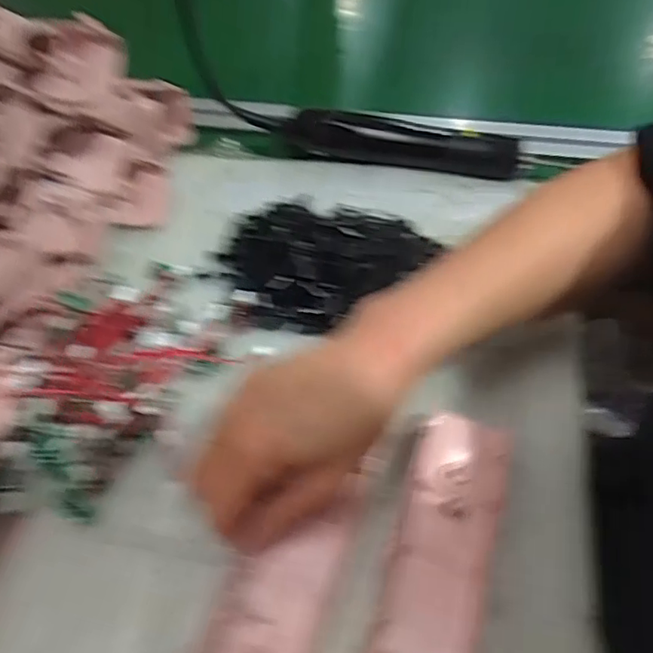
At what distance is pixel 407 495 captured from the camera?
328 mm

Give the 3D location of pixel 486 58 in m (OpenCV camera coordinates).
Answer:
(0.372, -0.623, 1.350)

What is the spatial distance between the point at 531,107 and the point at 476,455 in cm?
133.3

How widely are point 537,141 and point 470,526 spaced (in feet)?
1.153

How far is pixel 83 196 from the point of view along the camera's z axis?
1.454ft

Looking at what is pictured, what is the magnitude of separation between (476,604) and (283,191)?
1.082ft

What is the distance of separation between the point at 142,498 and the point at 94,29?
31.0 cm

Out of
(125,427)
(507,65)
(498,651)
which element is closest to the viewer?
(498,651)

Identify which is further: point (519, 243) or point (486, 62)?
point (486, 62)

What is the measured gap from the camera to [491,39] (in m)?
1.272

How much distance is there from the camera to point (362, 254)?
417mm

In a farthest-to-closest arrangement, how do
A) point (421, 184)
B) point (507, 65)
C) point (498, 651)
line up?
point (507, 65), point (421, 184), point (498, 651)

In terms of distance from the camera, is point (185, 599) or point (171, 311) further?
point (171, 311)

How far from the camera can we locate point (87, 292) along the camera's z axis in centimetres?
42.0

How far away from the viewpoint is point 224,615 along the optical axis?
29.8 centimetres

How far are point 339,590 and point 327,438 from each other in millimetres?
95

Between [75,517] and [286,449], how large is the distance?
154mm

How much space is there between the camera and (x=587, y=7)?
114.4 centimetres

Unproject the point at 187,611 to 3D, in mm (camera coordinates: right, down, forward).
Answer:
(-73, 149, 304)

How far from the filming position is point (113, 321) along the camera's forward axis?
0.385 meters

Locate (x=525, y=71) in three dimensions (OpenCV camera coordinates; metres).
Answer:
(0.458, -0.586, 1.334)

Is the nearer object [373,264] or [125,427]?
[125,427]

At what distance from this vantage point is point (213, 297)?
0.424m
